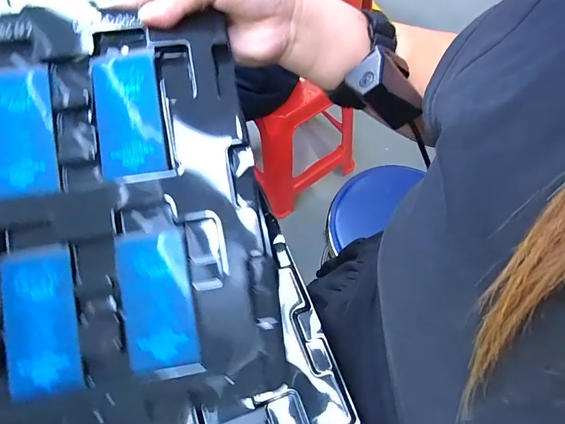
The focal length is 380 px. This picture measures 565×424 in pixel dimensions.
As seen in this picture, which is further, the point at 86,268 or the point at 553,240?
the point at 86,268

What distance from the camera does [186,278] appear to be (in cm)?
24.2

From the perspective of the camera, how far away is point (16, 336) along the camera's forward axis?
0.770ft

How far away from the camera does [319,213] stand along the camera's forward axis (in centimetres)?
133.8

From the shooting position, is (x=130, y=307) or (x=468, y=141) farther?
(x=130, y=307)

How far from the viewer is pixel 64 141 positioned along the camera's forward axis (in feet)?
0.815

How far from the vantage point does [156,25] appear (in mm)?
255

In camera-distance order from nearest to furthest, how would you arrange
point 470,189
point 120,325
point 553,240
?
point 553,240
point 470,189
point 120,325

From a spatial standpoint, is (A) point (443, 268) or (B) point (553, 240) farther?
(A) point (443, 268)

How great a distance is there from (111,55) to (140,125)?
5.4 cm

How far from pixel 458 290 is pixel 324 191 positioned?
1.199 m

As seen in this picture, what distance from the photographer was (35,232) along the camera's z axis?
24.0cm

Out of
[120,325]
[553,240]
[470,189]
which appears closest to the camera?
[553,240]

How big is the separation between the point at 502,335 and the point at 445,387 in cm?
4.5

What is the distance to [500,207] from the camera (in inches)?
6.34

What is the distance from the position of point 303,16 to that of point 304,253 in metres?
1.009

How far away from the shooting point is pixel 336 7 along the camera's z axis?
0.285m

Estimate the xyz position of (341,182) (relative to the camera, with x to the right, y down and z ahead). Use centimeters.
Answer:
(21.6, -10.7, 137.5)

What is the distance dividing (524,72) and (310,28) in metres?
0.161

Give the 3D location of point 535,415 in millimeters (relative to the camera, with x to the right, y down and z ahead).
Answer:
(98, 79, 146)

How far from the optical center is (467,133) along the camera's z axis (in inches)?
7.01

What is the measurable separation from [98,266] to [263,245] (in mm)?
106

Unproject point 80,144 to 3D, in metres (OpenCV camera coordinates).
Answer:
(-0.134, -0.045, 0.249)
